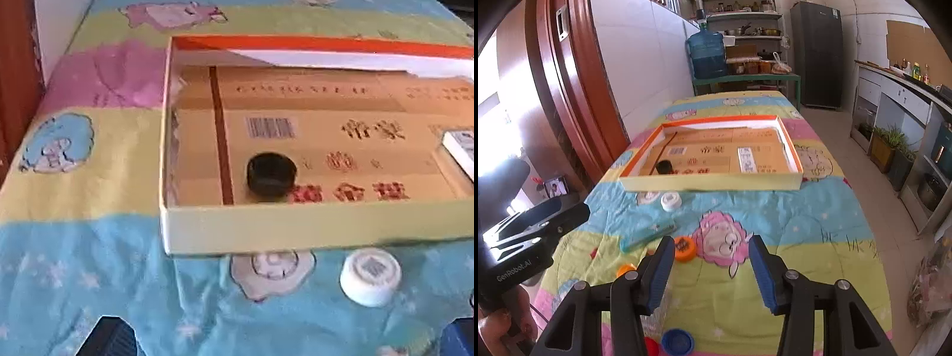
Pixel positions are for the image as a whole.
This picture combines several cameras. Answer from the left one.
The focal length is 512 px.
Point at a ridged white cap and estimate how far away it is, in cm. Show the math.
Position in the image: (369, 275)
Edge pixels: (342, 267), (398, 286)
Span in pixels = √((398 - 342)² + (286 - 267)²) = 59 px
True span ≈ 3.0 cm
Depth = focal length × true span / span in pixels = 512 × 3.0 / 59 = 26.0 cm
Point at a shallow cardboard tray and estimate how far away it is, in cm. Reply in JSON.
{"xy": [384, 221], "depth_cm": 27.3}
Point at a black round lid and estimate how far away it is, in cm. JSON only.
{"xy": [271, 174], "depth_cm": 30.8}
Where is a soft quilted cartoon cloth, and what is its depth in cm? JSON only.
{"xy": [39, 312], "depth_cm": 22.3}
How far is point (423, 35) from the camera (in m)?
0.583
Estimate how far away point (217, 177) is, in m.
0.317
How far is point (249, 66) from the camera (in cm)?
44.5
